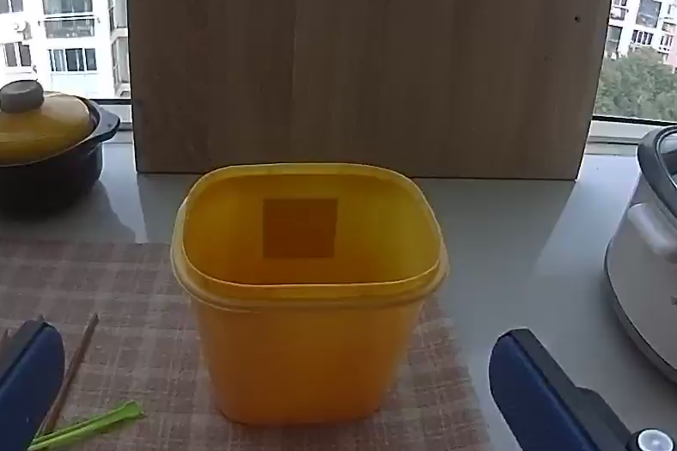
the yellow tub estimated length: 17.0 cm
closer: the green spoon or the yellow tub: the yellow tub
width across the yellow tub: 12.1 cm
